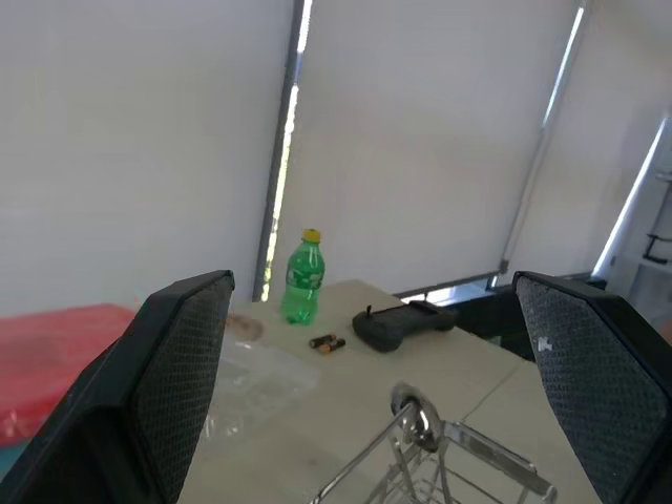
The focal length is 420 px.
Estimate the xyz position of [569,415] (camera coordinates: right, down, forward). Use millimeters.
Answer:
(46, 31, 80)

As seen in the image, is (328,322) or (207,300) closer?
(207,300)

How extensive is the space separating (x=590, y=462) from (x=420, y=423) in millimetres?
191

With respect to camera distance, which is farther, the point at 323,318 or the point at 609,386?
the point at 323,318

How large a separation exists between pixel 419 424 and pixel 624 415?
20.2 centimetres

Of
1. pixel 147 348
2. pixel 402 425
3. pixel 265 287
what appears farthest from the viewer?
pixel 265 287

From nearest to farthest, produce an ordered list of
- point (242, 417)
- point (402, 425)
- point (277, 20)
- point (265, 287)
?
point (402, 425) < point (242, 417) < point (277, 20) < point (265, 287)

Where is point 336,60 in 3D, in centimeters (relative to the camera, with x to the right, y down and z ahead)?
(0.5, -43.0, 91.5)

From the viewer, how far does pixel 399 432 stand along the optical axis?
25.3 cm

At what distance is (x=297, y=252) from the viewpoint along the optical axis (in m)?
0.665

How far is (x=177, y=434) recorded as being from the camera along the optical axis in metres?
0.071

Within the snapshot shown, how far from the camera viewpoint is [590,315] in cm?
7.4

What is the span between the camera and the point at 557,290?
8.5cm

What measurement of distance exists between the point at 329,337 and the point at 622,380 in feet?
1.918

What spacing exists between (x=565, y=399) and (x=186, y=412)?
0.238 feet

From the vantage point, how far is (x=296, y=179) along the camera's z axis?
982mm

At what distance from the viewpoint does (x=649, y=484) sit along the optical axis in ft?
0.206

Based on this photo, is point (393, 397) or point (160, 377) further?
point (393, 397)

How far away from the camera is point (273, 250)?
1007 mm

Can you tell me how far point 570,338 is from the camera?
0.261 feet

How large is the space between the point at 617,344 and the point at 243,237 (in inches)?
34.31

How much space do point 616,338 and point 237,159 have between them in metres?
0.828

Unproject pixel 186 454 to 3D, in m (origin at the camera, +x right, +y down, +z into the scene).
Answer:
(-0.026, 0.036, 0.074)
